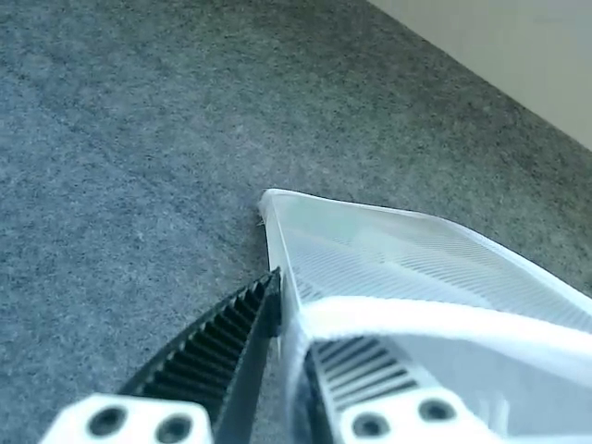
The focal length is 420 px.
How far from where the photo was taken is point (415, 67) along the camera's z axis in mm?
457

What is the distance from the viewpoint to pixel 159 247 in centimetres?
28.2

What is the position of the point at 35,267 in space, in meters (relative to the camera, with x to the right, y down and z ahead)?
(-0.158, 0.030, 0.255)

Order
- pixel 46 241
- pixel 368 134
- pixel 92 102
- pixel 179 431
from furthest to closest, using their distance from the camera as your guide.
1. pixel 368 134
2. pixel 92 102
3. pixel 46 241
4. pixel 179 431

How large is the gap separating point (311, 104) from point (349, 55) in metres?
0.092

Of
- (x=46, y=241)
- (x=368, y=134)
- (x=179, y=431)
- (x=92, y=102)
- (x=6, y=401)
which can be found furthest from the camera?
(x=368, y=134)

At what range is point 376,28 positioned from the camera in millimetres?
475

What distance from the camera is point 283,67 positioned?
40.5 centimetres

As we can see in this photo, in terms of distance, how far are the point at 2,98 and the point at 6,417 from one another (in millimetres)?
224

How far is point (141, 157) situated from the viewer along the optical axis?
12.34 inches

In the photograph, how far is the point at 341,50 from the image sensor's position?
1.443 ft

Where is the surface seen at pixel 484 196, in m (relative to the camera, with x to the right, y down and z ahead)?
(0.171, -0.020, 0.382)

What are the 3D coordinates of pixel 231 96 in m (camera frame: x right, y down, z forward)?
(-0.057, -0.107, 0.368)

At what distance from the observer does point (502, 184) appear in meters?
0.396

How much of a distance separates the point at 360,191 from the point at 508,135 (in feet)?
0.639

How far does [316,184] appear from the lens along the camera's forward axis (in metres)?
0.343

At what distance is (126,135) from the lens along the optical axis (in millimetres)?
320

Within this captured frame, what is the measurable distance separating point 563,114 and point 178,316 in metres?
0.383

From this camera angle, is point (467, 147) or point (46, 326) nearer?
point (46, 326)

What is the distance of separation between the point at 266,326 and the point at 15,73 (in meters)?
0.327

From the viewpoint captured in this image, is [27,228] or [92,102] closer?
[27,228]

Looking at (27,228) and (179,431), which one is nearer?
(179,431)

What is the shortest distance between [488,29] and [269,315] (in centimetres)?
36.3
